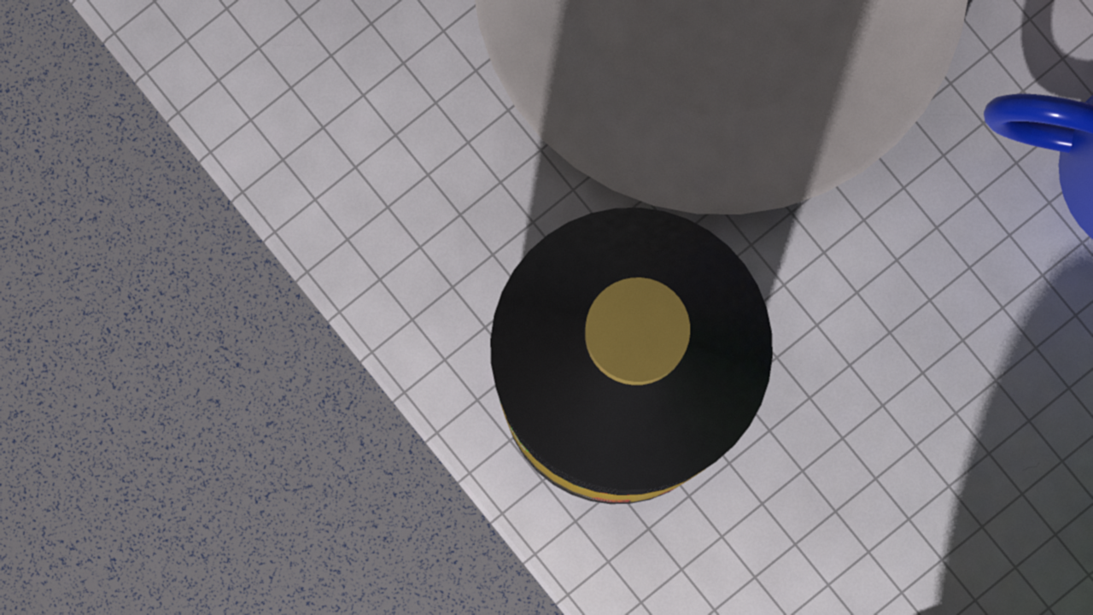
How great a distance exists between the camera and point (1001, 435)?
4.103 ft

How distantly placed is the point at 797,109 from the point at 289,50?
0.197 metres

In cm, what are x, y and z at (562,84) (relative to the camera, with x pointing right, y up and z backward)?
(0.6, 8.5, -124.8)

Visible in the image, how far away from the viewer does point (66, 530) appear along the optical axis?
85.20 inches

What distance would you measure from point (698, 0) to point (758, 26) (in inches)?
0.99

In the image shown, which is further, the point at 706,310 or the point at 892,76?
the point at 892,76

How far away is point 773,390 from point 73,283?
100.9cm

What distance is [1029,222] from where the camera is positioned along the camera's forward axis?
1257mm

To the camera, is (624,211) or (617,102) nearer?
(624,211)

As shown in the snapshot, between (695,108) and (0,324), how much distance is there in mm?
1013

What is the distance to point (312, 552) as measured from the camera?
2163mm

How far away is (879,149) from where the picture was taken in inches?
48.67

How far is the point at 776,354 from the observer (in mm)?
1253

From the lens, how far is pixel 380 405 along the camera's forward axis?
2170 mm

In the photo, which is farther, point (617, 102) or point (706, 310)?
point (617, 102)

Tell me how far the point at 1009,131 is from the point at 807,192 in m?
0.079

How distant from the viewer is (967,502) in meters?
1.248

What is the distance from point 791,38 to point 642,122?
66 millimetres

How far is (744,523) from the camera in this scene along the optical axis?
1248 millimetres

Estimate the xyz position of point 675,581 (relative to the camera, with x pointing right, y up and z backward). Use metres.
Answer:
(0.049, -0.104, -1.246)

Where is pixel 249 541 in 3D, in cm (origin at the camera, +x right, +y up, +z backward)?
(-19.5, -15.4, -216.3)
